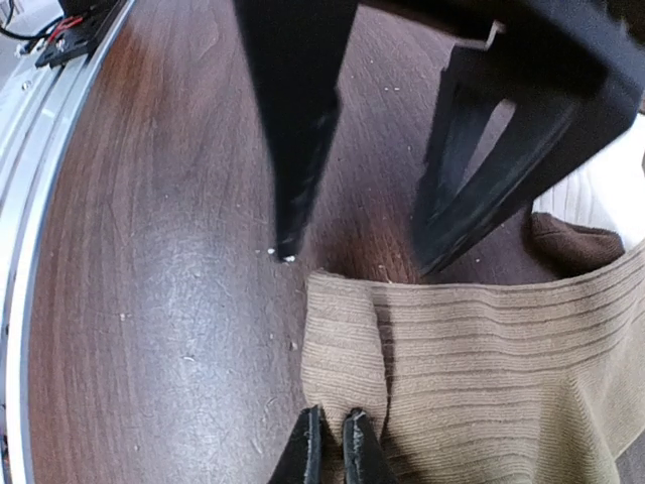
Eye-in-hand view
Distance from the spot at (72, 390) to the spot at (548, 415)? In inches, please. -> about 7.1in
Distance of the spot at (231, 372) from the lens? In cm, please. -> about 10.7cm
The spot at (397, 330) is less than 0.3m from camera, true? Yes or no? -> yes
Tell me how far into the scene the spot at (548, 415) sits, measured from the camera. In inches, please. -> about 3.7in
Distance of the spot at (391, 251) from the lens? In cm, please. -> about 12.7cm
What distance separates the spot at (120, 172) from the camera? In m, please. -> about 0.147m
